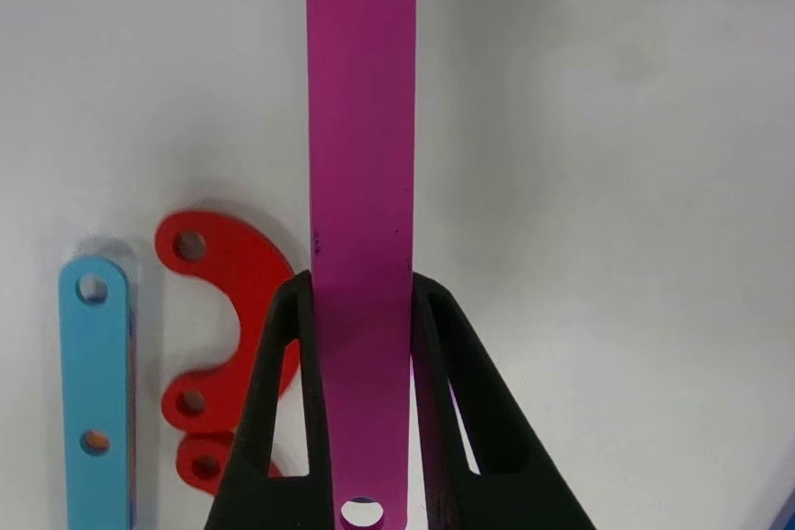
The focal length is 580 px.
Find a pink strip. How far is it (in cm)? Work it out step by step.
Location: (362, 267)
Edges: (312, 275), (412, 275)
Size in the image = 412 - 312 = 100 px
Actual size ~ 2.0 cm
Distance from the camera = focal length * actual size / size in the image = 580 * 2.0 / 100 = 11.6 cm
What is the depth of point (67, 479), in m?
0.19
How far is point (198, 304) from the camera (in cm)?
18.3
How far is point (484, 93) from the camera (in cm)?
16.5
